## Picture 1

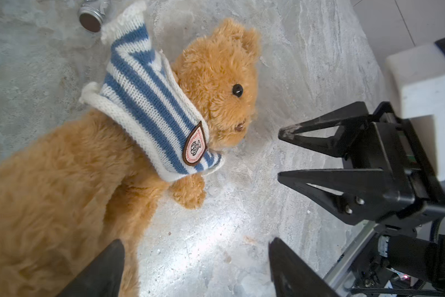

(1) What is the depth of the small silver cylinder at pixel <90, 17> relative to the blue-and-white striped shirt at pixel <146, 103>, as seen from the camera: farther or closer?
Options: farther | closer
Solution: farther
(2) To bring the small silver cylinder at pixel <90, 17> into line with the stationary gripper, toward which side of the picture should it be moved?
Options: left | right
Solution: right
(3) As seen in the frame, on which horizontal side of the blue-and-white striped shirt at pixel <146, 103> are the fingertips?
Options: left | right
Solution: right
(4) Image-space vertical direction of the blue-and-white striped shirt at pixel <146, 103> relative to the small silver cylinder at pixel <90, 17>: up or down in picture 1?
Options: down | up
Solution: down
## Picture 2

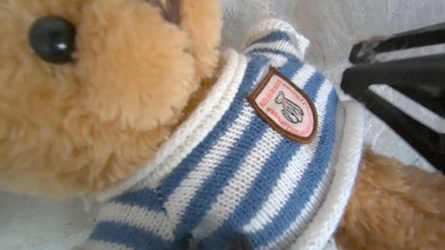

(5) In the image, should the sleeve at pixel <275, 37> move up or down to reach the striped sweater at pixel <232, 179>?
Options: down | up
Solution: down
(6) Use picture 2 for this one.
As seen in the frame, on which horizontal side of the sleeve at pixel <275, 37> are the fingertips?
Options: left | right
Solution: left
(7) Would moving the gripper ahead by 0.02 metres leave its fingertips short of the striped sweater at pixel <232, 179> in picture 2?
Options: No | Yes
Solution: No
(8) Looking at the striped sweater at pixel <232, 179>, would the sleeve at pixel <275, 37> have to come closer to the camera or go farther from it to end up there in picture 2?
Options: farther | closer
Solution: closer
